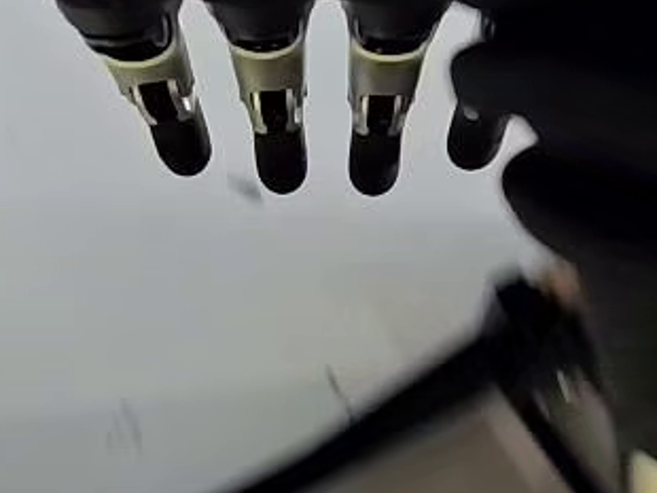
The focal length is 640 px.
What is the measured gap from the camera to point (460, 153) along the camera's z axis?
7.65 inches

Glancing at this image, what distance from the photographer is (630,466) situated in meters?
0.09

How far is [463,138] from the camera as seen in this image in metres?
0.19

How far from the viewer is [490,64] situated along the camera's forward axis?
0.07 metres

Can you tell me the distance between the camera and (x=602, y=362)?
8.1 centimetres
